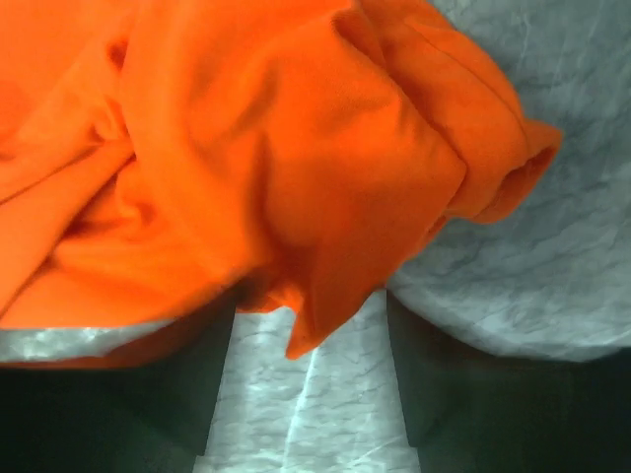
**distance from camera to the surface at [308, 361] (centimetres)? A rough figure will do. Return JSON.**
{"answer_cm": 18}

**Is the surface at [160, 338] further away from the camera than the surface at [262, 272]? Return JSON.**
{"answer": false}

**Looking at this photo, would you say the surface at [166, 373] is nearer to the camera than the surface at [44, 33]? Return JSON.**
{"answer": true}

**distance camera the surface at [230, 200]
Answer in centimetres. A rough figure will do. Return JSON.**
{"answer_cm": 12}

